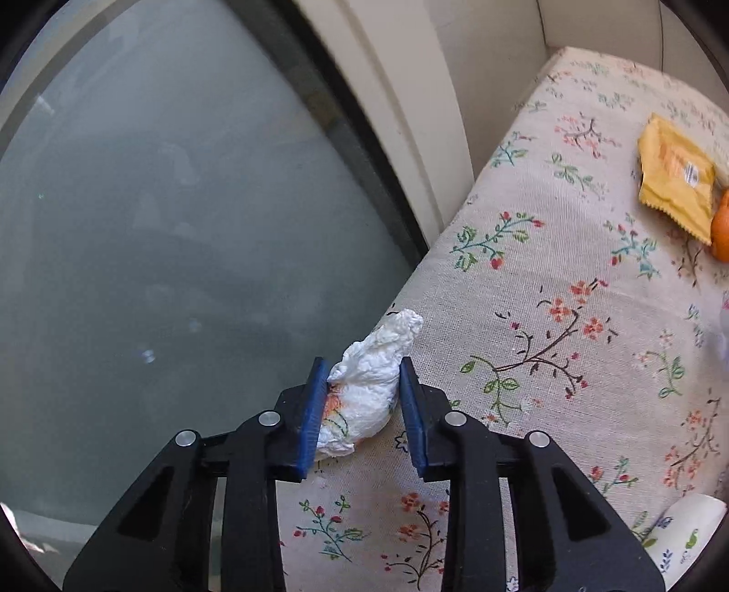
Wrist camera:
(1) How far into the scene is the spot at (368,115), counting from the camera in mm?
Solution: 89 mm or so.
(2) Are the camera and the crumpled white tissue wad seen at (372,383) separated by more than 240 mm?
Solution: no
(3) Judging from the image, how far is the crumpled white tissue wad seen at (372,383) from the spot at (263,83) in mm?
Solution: It's about 119 mm.
